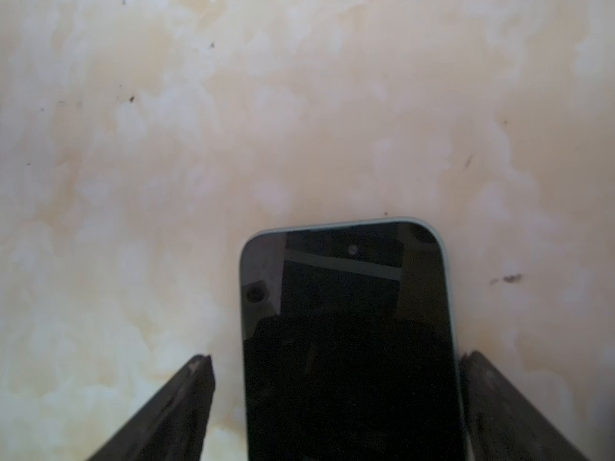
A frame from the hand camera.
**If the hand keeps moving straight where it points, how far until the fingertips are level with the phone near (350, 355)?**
Looks like 7 mm.

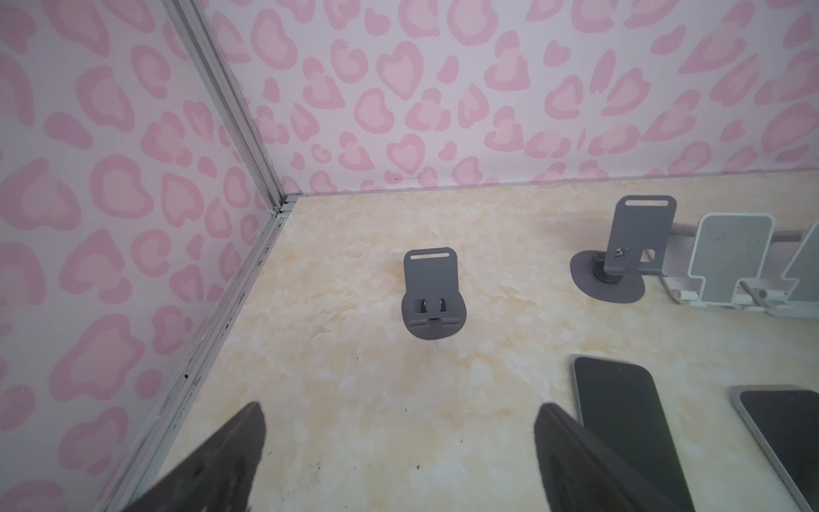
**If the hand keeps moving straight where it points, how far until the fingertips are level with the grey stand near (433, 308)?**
Looks like 201 mm.

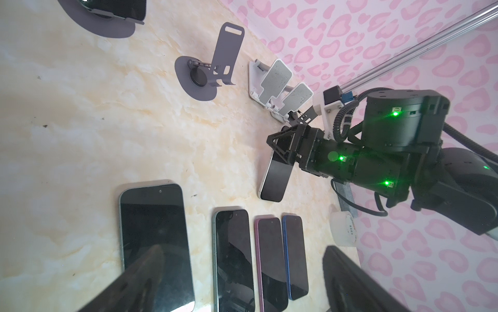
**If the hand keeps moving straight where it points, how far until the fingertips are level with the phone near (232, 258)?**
Looks like 107 mm.

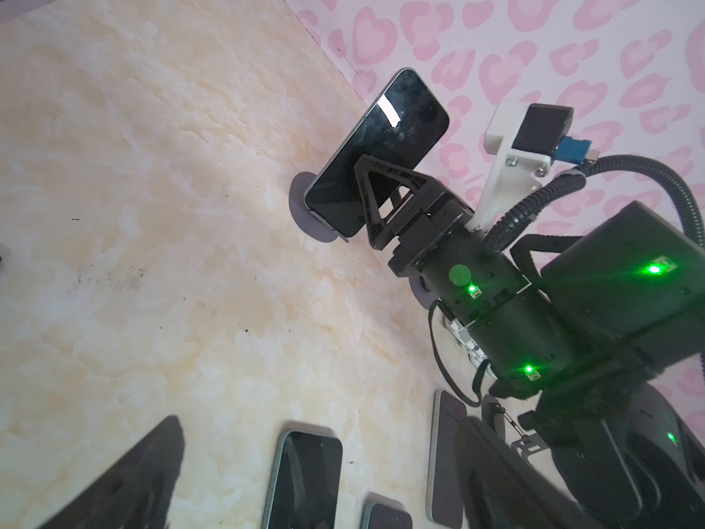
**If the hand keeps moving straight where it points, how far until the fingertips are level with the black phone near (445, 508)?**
Looks like 138 mm.

